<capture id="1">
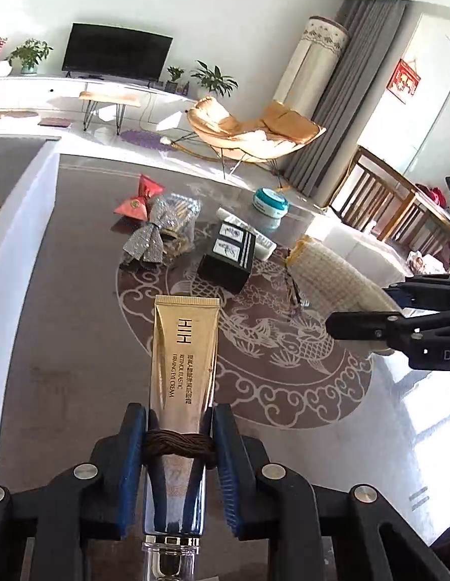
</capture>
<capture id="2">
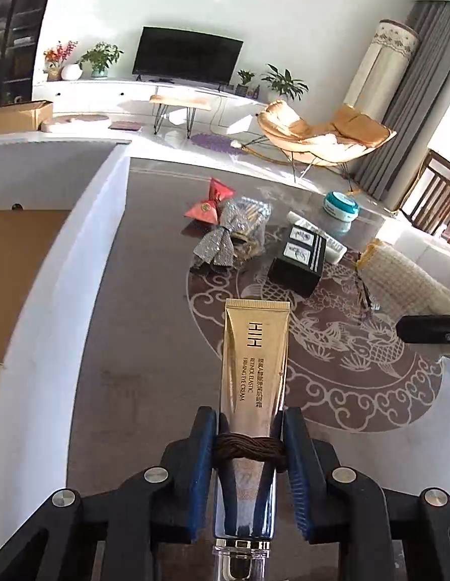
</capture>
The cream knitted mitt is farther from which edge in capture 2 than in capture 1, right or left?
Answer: Left.
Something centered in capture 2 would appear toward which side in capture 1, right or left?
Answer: Left.
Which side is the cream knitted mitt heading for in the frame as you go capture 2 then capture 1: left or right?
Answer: Left.
